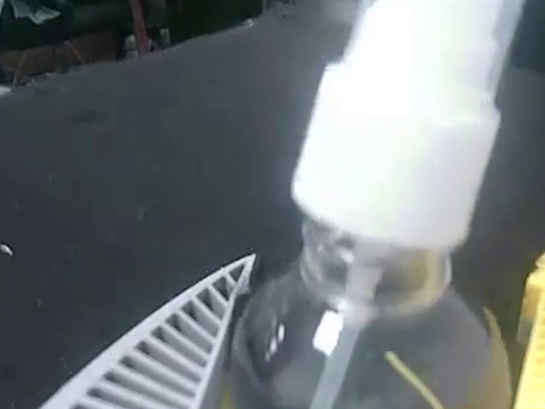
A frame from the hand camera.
> Along the viewing direction, how far away is the point at [140, 21]?
A) 82.7 cm
B) 28.3 cm
C) 48.4 cm
D) 141.4 cm
D)
> How far does the point at [257, 196] lie from the point of view of this shot?
A) 44.2 cm
B) 29.9 cm
C) 20.1 cm
B)
> What's the camera's distance to the point at [167, 17]?
A) 69.0 cm
B) 149.9 cm
B)
> From where the camera stands, is the point at [199, 68] or the point at [26, 14] closer?
A) the point at [199, 68]
B) the point at [26, 14]
A)
> Checking: how far is the point at [154, 198] from my camera right now?
A) 133.1 cm
B) 63.1 cm
C) 14.2 cm
D) 29.9 cm
D)
> i need the depth for the point at [4, 129]
A) 13.7 cm
B) 35.9 cm
C) 22.2 cm
D) 58.2 cm
B)
